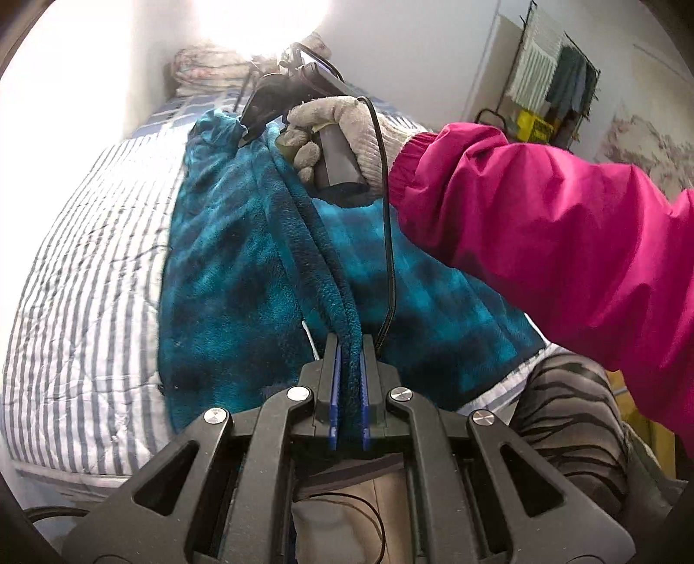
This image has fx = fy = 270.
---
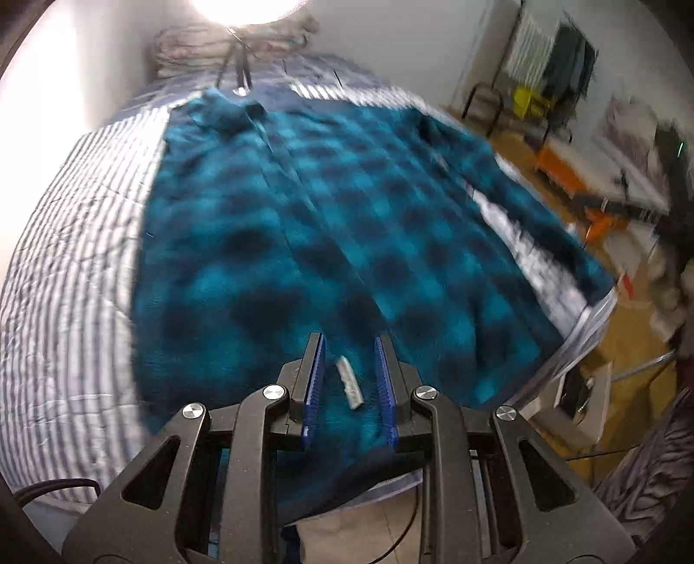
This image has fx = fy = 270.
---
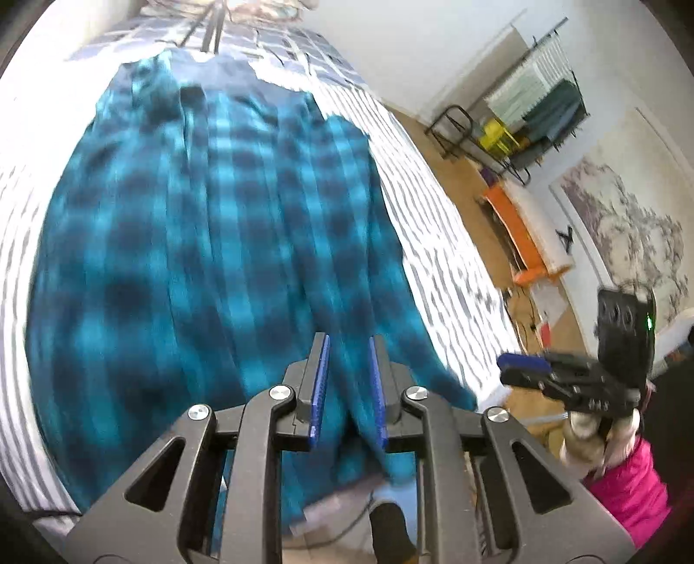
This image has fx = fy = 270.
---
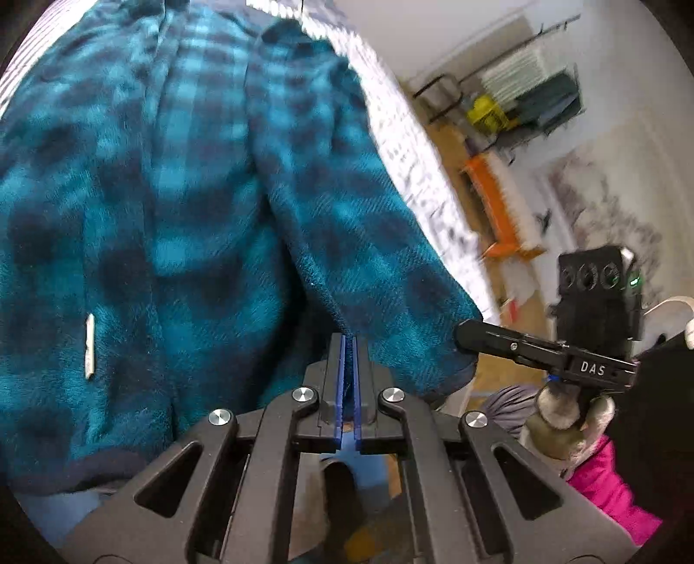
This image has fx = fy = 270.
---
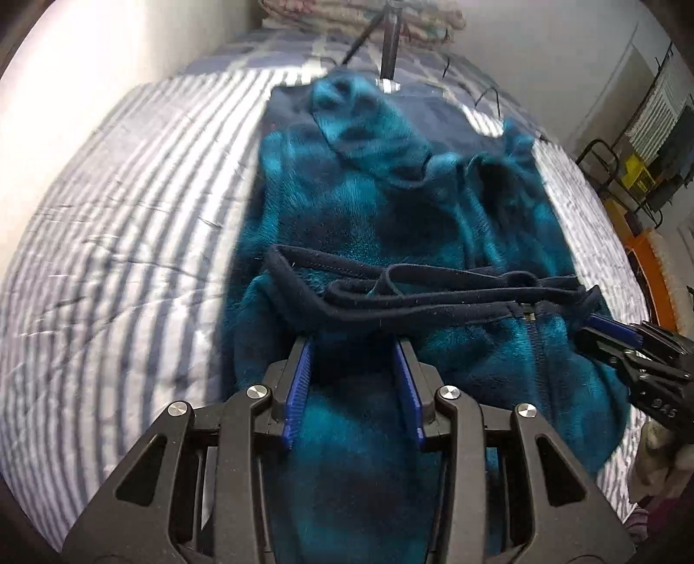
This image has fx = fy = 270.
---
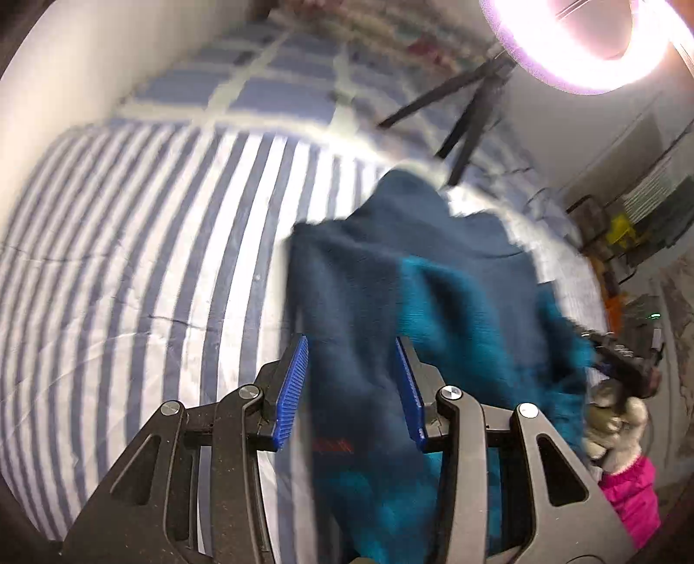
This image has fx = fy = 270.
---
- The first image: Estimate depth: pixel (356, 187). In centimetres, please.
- 18.1 cm.
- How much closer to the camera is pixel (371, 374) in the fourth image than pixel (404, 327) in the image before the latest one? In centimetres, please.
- 2.1 cm.
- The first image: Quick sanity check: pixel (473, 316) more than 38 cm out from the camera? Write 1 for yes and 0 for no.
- 0
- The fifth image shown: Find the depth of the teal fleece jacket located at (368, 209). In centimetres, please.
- 16.1 cm.
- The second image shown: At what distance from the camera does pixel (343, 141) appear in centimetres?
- 37.5 cm.
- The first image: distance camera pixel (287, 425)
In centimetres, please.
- 6.5 cm.
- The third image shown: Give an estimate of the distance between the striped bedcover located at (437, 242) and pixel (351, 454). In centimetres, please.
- 36.0 cm.
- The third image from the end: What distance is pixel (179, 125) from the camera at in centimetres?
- 15.4 cm.
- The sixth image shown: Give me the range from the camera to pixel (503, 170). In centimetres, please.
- 43.4 cm.
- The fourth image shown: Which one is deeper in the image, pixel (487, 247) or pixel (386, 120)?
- Pixel (487, 247).
